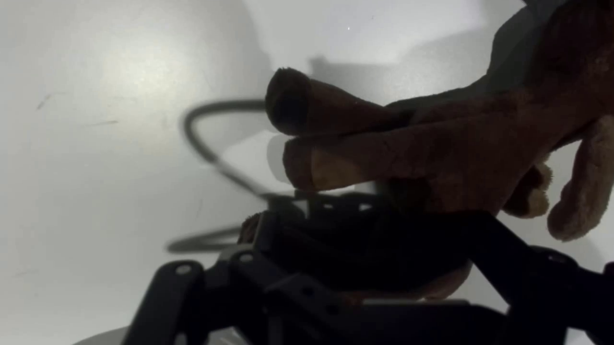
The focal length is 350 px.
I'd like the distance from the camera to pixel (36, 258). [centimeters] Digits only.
20.1
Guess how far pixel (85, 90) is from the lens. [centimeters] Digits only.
18.3
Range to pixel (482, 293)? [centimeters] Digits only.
24.0
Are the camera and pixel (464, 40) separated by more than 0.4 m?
nope
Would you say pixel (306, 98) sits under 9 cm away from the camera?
nope
